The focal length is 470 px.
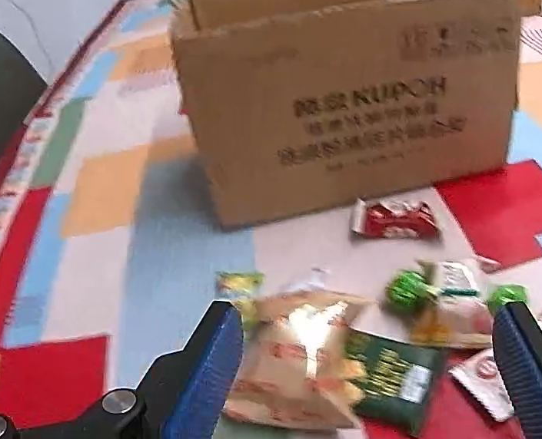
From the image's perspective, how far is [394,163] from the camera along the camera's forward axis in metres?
0.321

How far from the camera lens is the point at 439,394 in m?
0.222

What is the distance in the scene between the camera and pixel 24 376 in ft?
0.918

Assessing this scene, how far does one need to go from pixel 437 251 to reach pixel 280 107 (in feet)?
0.449

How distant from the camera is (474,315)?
0.751 ft

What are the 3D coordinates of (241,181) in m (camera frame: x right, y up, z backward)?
(-0.020, 0.025, -0.317)

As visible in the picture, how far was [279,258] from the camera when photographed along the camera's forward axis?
0.321m

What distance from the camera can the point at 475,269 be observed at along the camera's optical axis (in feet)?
0.807

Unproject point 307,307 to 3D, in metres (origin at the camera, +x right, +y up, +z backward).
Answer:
(0.017, -0.043, -0.229)

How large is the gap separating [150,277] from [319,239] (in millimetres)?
124

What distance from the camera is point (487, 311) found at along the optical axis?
229mm

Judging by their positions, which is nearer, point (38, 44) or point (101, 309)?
point (101, 309)

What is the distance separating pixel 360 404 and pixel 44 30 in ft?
5.985

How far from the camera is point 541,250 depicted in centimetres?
27.3

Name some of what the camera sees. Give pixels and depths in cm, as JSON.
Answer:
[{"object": "tan chip bag", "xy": [296, 358], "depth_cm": 21.1}, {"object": "open cardboard box", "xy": [350, 97], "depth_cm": 28.4}, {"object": "red packet", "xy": [395, 221], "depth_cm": 30.2}, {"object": "dark green packet", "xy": [391, 368], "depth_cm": 22.8}]

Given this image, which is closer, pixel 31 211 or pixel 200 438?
pixel 200 438

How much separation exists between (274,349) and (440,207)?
0.578ft

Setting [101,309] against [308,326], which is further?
[101,309]
